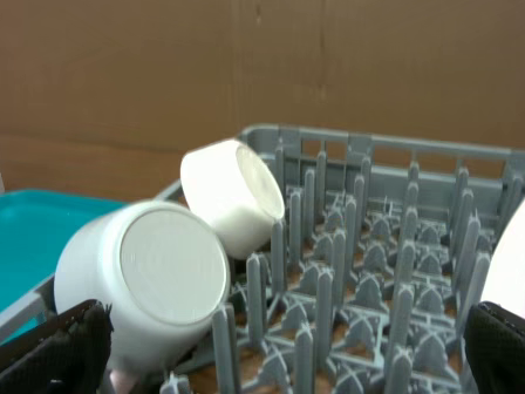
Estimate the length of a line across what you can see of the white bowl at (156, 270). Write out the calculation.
Actual size ≈ 10.4 cm
Edges: (90, 222), (197, 339)
Size in pixels = sqrt((197 - 90)^2 + (339 - 222)^2) = 159 px
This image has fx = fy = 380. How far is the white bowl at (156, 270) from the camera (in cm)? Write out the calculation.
Depth = focal length * actual size / size in pixels = 380 * 10.4 / 159 = 24.9 cm
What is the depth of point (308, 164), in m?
0.524
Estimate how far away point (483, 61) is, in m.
0.518
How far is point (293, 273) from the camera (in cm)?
38.7
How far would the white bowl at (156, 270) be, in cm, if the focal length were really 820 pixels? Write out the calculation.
Depth = focal length * actual size / size in pixels = 820 * 10.4 / 159 = 53.6 cm
